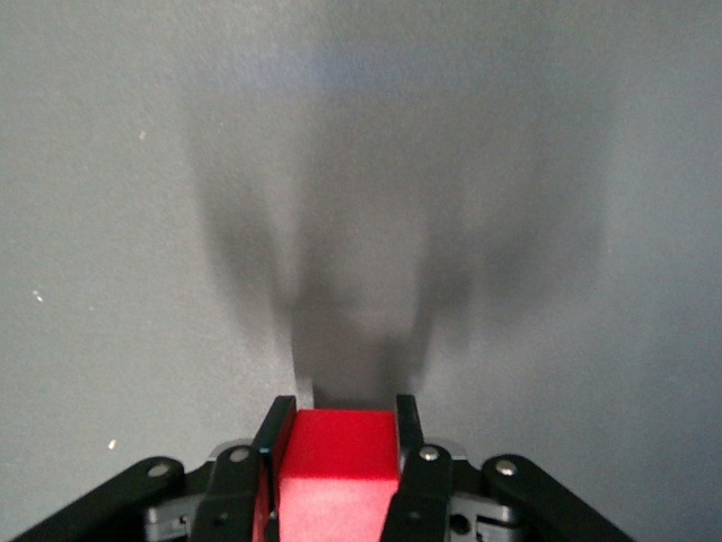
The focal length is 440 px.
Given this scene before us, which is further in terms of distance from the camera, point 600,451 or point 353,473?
point 600,451

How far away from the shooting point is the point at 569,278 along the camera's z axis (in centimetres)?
15.7

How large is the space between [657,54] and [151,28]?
0.519 feet

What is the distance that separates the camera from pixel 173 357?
16.4 centimetres

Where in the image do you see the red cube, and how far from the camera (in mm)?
(339,469), 117 mm

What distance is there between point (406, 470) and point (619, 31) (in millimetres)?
145

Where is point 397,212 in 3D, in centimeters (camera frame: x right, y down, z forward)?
(1.2, -2.1, 15.0)

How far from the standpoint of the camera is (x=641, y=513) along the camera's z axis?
187mm

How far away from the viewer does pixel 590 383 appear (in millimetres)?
169

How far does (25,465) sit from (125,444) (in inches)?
1.70

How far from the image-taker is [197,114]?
5.52 inches

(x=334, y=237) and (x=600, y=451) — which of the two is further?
(x=600, y=451)

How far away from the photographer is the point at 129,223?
150 millimetres

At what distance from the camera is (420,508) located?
3.45 inches

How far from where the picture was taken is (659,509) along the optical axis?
0.613 ft

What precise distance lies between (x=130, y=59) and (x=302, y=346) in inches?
4.34

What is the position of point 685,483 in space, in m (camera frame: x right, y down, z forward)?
(0.136, 0.089, 0.183)

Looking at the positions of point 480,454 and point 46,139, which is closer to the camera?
point 46,139
